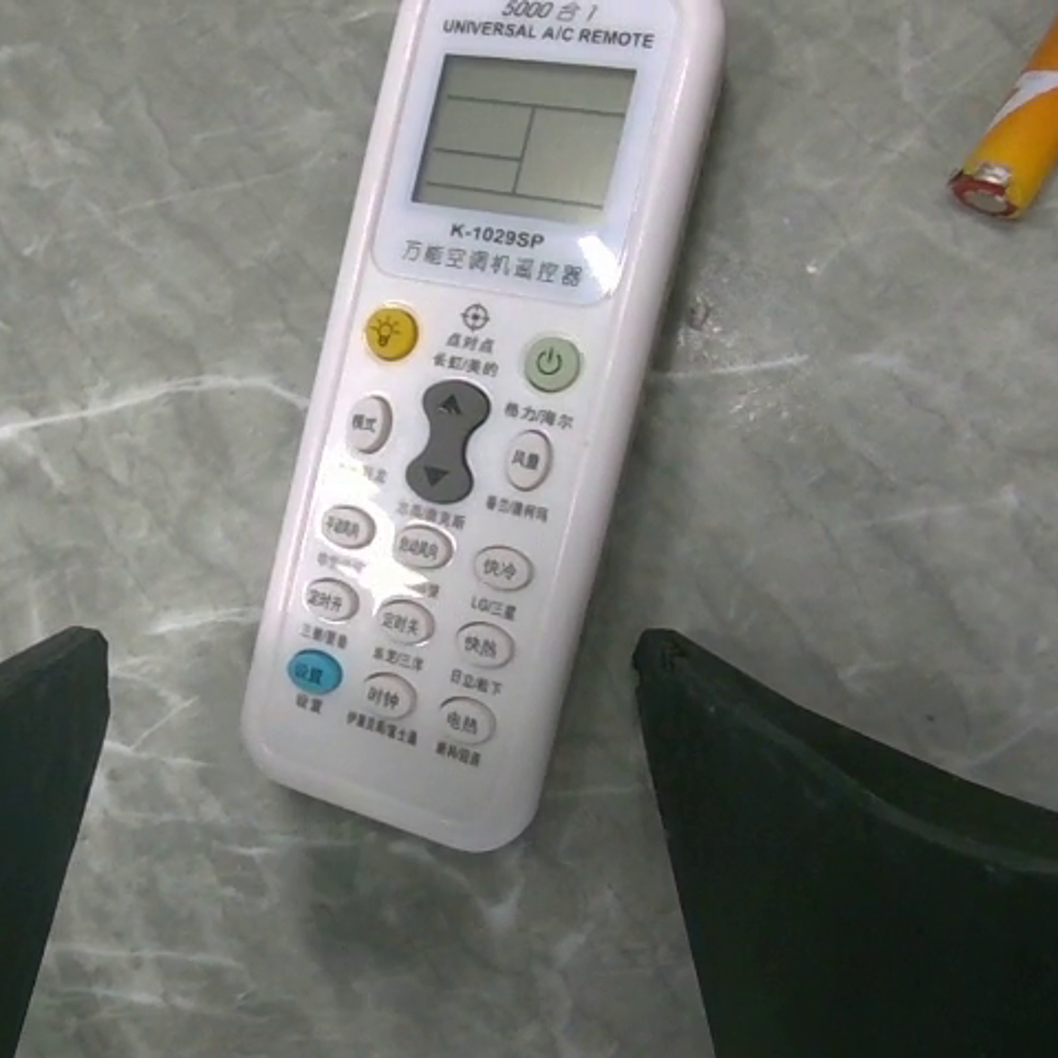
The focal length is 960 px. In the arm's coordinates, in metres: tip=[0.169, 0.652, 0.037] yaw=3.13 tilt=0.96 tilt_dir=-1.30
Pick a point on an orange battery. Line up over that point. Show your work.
Orange battery: at (1043, 89)
Where the gripper would land: (366, 644)
Offset right in the picture ≈ 0.095 m
Offset up in the picture ≈ 0.077 m
Picture right, in the arm's axes = (cos(yaw), sin(yaw)) = (cos(3.13), sin(3.13)) = (-1.000, 0.012)
Picture up, in the arm's axes = (-sin(yaw), cos(yaw)) = (-0.012, -1.000)
Move = offset right × picture right + offset up × picture up = 0.095 × (-1.000, 0.012) + 0.077 × (-0.012, -1.000) = (-0.096, -0.076) m
New position = tip + move = (0.169, 0.652) + (-0.096, -0.076) = (0.073, 0.576) m
Distance to move = √((-0.096)² + (-0.076)²) = 0.122 m
Lined up to begin with (within 0.02 m)? 0.122 ≥ 0.02, so no
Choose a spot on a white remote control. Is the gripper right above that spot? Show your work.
White remote control: at (545, 98)
Where the gripper would land: (366, 644)
Offset right in the picture ≈ 0.030 m
Offset up in the picture ≈ 0.079 m
Picture right, in the arm's axes = (cos(yaw), sin(yaw)) = (cos(3.13), sin(3.13)) = (-1.000, 0.012)
Picture up, in the arm's axes = (-sin(yaw), cos(yaw)) = (-0.012, -1.000)
Move = offset right × picture right + offset up × picture up = 0.030 × (-1.000, 0.012) + 0.079 × (-0.012, -1.000) = (-0.031, -0.079) m
New position = tip + move = (0.169, 0.652) + (-0.031, -0.079) = (0.138, 0.573) m
Distance to move = √((-0.031)² + (-0.079)²) = 0.085 m
Lined up (within 0.02 m)? 0.085 ≥ 0.02, so no
